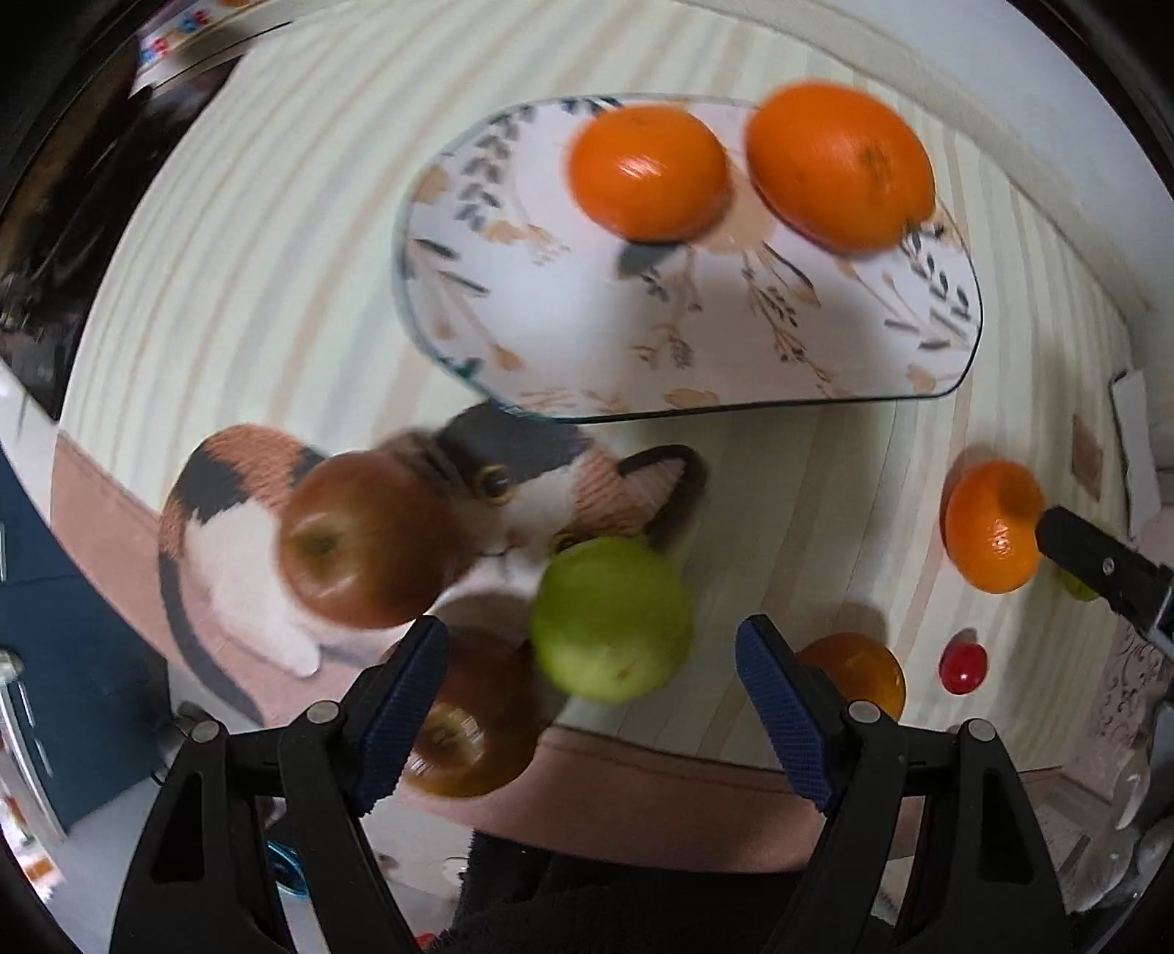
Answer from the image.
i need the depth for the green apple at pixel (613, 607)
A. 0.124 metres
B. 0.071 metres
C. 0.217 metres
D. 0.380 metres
A. 0.124 metres
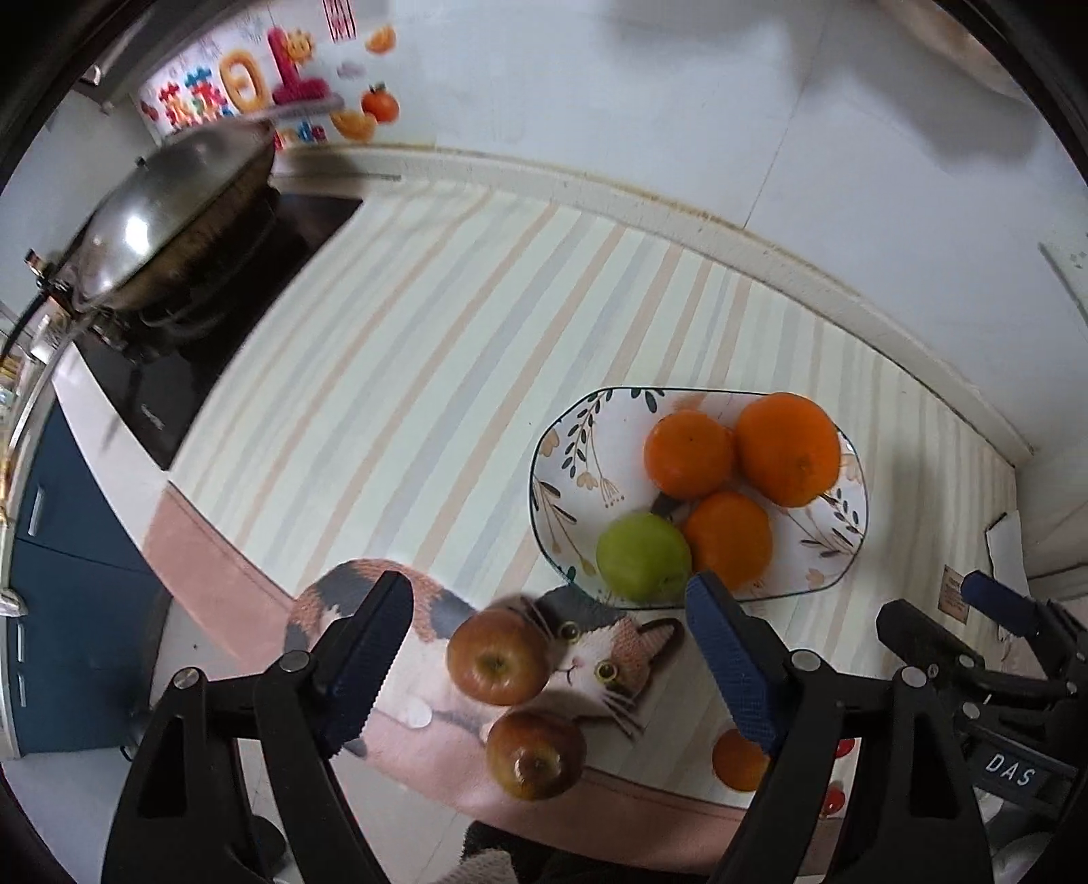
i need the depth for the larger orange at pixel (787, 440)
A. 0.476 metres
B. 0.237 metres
B. 0.237 metres
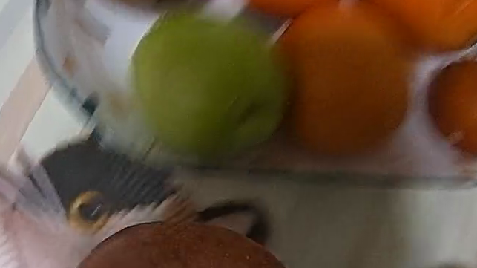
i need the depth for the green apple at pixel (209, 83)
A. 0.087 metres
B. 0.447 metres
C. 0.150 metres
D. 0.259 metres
C. 0.150 metres
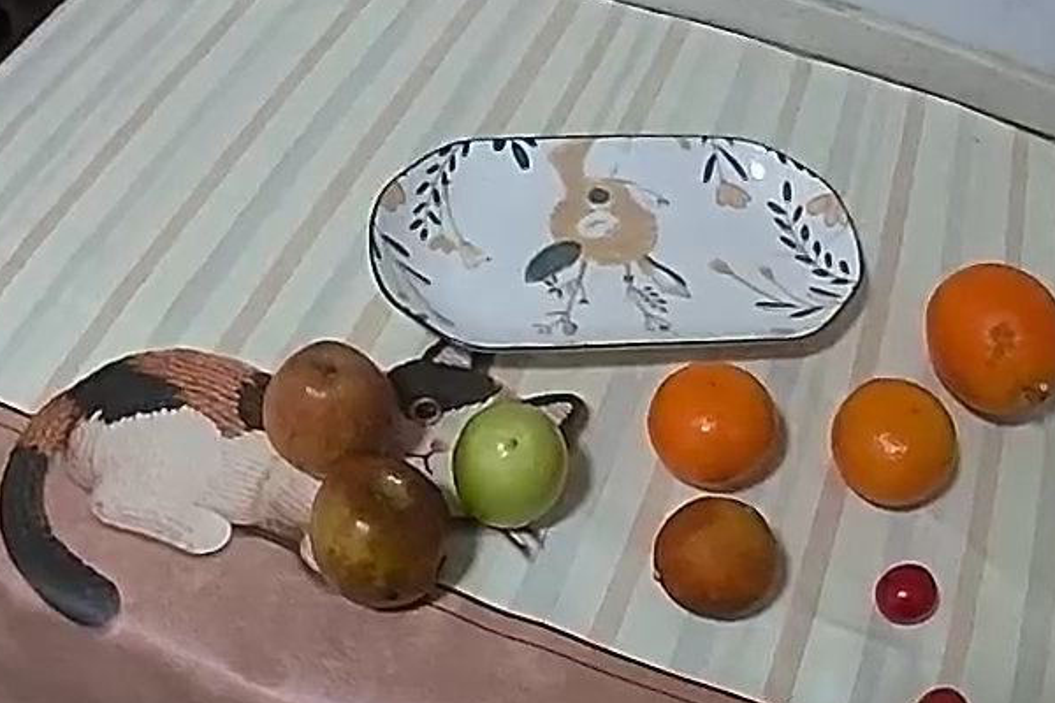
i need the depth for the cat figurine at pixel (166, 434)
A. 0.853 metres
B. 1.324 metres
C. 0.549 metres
C. 0.549 metres
